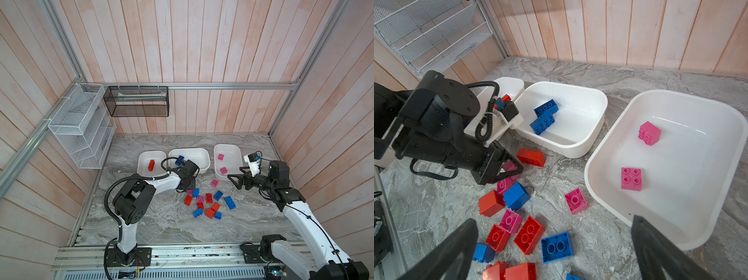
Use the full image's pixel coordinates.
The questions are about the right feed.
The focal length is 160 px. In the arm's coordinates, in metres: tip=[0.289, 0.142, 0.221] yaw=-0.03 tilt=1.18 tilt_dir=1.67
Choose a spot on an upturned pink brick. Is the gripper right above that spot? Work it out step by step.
Upturned pink brick: pixel (575, 201)
Spot straight below the gripper: (589, 256)
Offset right in the image ≈ -0.012 m
Offset up in the image ≈ 0.077 m
Image right, in the arm's axes = (cos(yaw), sin(yaw)) = (cos(-0.03), sin(-0.03)) = (1.000, -0.030)
Image up, in the arm's axes = (-sin(yaw), cos(yaw)) = (0.030, 1.000)
Move = offset right × image right + offset up × image up = -0.012 × (1.000, -0.030) + 0.077 × (0.030, 1.000) = (-0.010, 0.077) m
New position = tip + move = (0.289, 0.142) + (-0.010, 0.077) = (0.279, 0.219) m
Length of the move = √((-0.010)² + 0.077²) = 0.078 m
Lined up (within 0.02 m)? 0.078 ≥ 0.02, so no
